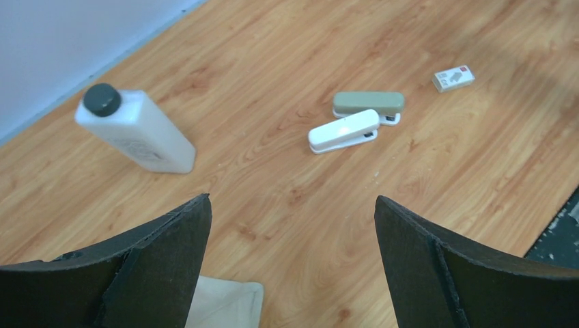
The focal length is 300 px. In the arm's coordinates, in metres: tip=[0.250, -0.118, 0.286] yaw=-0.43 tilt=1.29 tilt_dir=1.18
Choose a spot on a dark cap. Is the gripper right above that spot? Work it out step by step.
Dark cap: at (101, 100)
Where the gripper would land: (315, 258)
Error right in the picture ≈ -0.216 m
Error up in the picture ≈ 0.142 m
Picture right, in the arm's axes = (cos(yaw), sin(yaw)) = (cos(-0.43), sin(-0.43)) = (0.909, -0.417)
Picture up, in the arm's axes = (-sin(yaw), cos(yaw)) = (0.417, 0.909)
Move = error right × picture right + error up × picture up = -0.216 × (0.909, -0.417) + 0.142 × (0.417, 0.909) = (-0.137, 0.219) m
Goal = tip + move = (0.250, -0.118) + (-0.137, 0.219) = (0.113, 0.101) m
Length of the move = √((-0.137)² + 0.219²) = 0.258 m
Lined up (within 0.02 m)? 0.258 ≥ 0.02, so no
